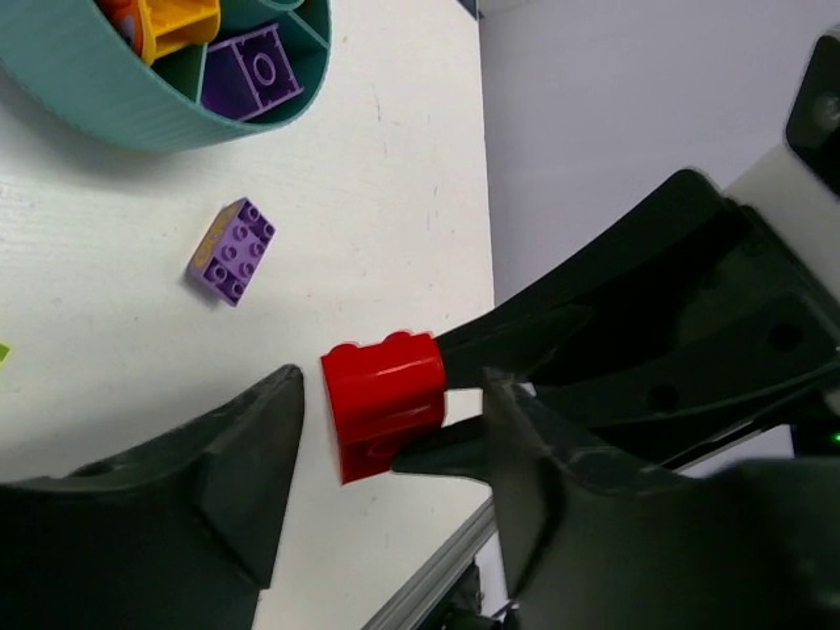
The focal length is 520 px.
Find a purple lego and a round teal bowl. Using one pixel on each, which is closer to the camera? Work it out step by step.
Purple lego: pixel (229, 255), depth ≈ 30.7 cm
Round teal bowl: pixel (62, 51), depth ≈ 18.8 cm
Comparison: 18.8 < 30.7
Answer: round teal bowl
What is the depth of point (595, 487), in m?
0.063
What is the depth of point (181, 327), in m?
0.304
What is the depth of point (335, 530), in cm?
42.4
